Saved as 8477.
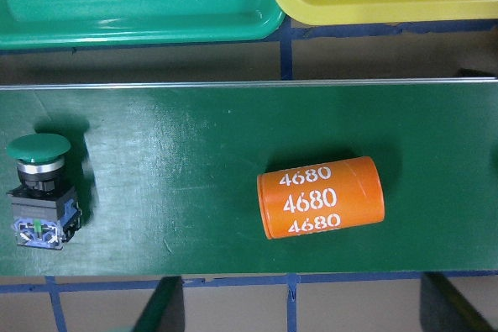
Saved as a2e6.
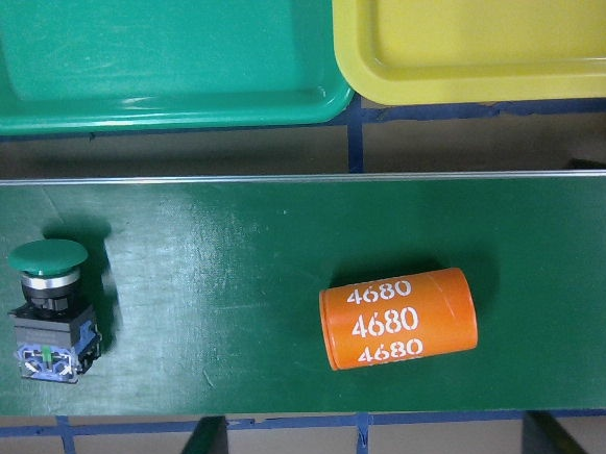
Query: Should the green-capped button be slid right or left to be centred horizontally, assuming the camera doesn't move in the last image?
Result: right
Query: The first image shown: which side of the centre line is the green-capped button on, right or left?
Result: left
